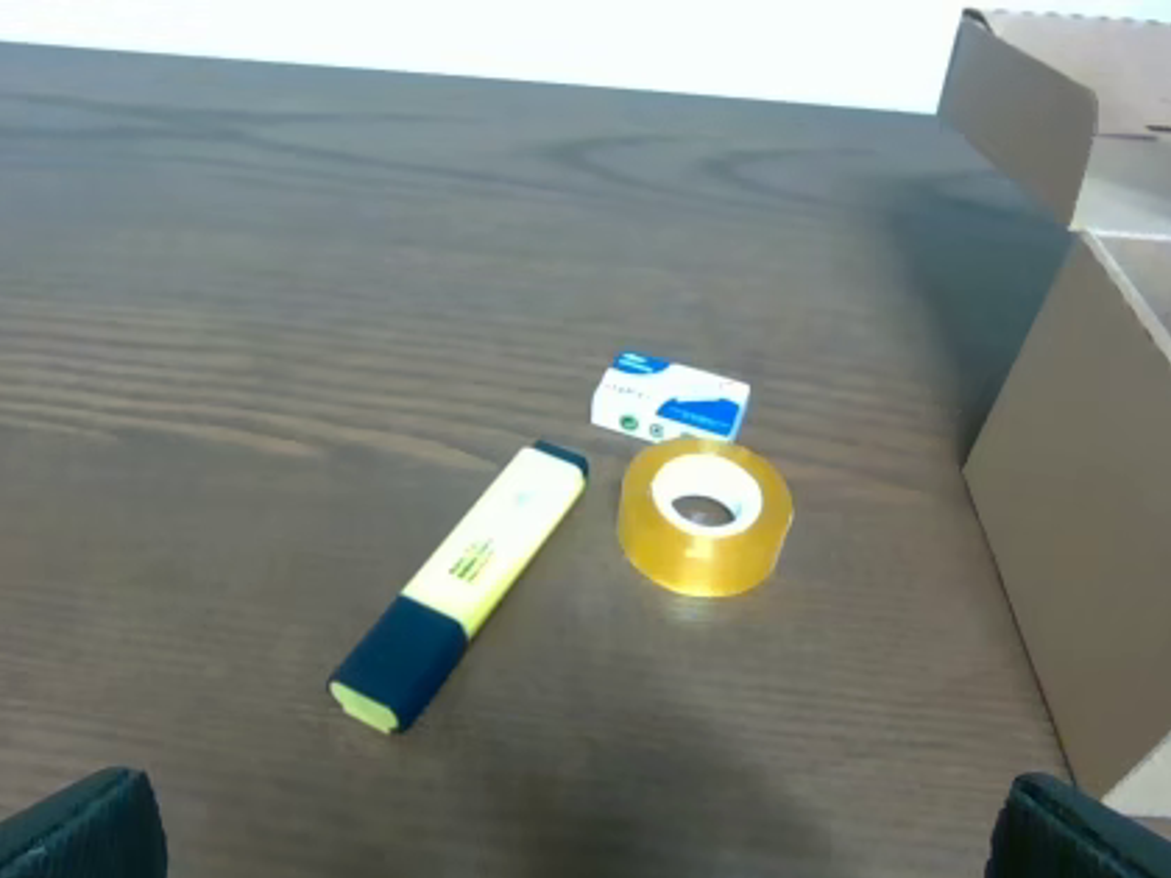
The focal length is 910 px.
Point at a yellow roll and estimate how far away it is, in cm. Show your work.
Location: (695, 558)
Endpoints: (620, 507), (788, 529)
Size in the image = √((788 − 620)² + (529 − 507)²) = 169 px
Real size ≈ 5.4 cm
Distance = focal length × real size ÷ size in the image = 910 × 5.4 ÷ 169 = 29.1 cm
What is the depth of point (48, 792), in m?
0.231
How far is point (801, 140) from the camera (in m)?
0.529
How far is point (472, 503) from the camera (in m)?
0.310
